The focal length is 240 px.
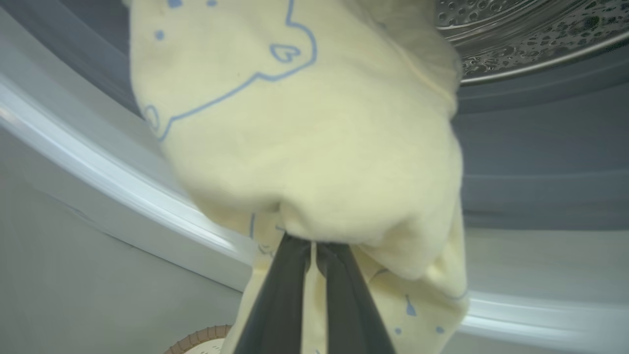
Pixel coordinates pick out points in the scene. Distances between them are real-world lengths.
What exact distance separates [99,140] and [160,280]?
0.277 meters

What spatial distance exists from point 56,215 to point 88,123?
35.4 centimetres

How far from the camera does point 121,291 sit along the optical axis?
315 mm

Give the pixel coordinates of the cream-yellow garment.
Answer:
(315, 148)

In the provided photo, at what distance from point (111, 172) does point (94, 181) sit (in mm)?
11

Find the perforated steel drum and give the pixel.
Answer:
(530, 30)

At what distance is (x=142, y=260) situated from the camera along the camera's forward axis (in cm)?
34.0

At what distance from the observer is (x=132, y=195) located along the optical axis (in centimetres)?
15.3

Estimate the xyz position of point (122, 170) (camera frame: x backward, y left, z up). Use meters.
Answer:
(-0.151, 0.124, 0.000)

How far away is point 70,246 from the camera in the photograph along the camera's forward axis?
327mm

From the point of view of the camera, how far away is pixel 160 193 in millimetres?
158

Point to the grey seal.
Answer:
[541,162]

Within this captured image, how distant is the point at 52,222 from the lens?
13.28 inches

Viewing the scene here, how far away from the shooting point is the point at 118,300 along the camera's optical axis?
30.9cm

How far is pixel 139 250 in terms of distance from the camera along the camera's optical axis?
34.2cm

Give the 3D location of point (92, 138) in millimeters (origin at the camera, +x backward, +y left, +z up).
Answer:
(-138, 134, 19)
